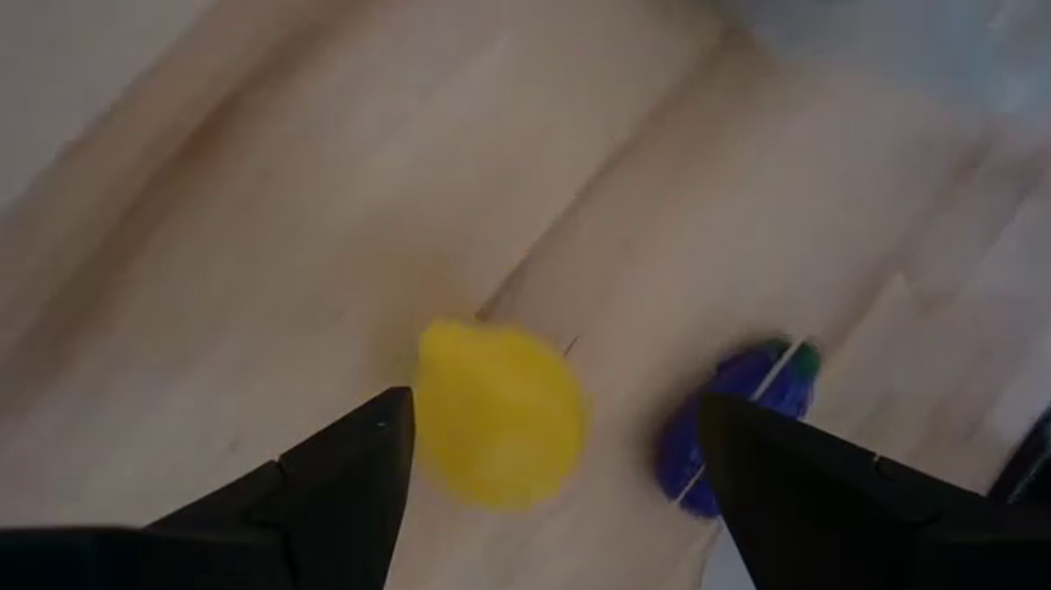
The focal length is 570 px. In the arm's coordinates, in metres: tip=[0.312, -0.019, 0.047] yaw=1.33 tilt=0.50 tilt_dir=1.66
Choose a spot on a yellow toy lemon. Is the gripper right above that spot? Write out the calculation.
Yellow toy lemon: at (496, 387)
Going straight down, the gripper lands at: (468, 366)
Error right in the picture ≈ 0.007 m
Error up in the picture ≈ -0.006 m
Picture right, in the arm's axes = (cos(yaw), sin(yaw)) = (cos(1.33), sin(1.33)) = (0.238, 0.971)
Picture up, in the arm's axes = (-sin(yaw), cos(yaw)) = (-0.971, 0.238)
Move = error right × picture right + error up × picture up = 0.007 × (0.238, 0.971) + (-0.006) × (-0.971, 0.238) = (0.007, 0.005) m
Target = tip + move = (0.312, -0.019) + (0.007, 0.005) = (0.319, -0.014) m
Length of the move = √(0.007² + 0.005²) = 0.009 m
Lined up (within 0.02 m)? 0.009 < 0.02, so yes
